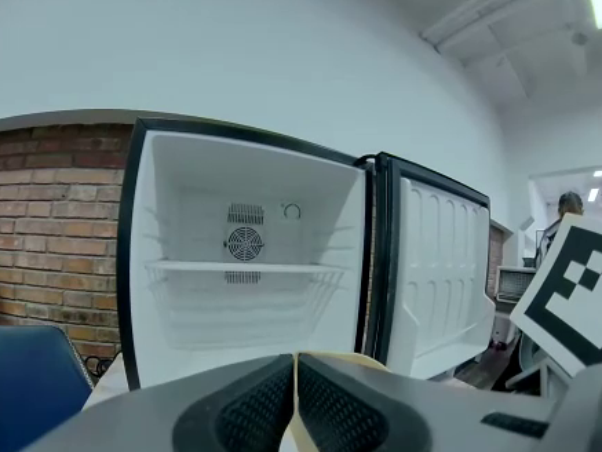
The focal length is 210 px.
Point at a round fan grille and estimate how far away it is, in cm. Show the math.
Pixel: (244, 241)
Endpoints: (229, 236), (260, 251)
Span in the image = sqrt((260 - 229)^2 + (251 - 236)^2) = 34 px
Physical span ≈ 8.6 cm
Distance from the camera = focal length * physical span / span in the image = 210 * 8.6 / 34 = 53.1 cm
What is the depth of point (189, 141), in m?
0.280
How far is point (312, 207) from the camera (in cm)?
55.7
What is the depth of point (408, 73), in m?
0.942
